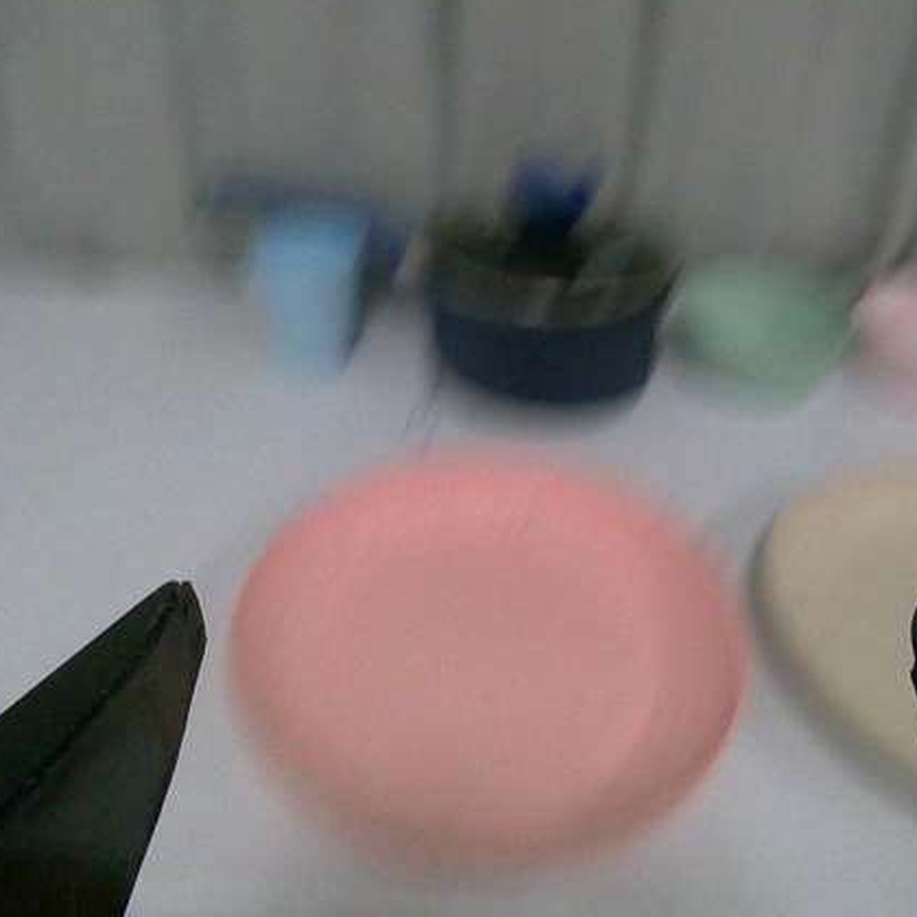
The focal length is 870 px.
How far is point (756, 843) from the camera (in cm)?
31.1
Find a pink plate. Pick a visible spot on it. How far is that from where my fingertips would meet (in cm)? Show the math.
Where the fingertips would meet: at (534, 589), depth ≈ 10.2 cm
Pink plate: at (490, 656), depth ≈ 36.4 cm
Forward = object depth − fingertip depth = 36.4 − 10.2 = 26.2 cm
Right of the fingertips ≈ 0.5 cm
Down from the fingertips ≈ 8.3 cm
Straight-line distance = √(forward² + right² + down²) = √(26.2² + 0.5² + 8.3²) = 27.5 cm
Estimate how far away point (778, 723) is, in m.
0.343
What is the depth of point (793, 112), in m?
0.587
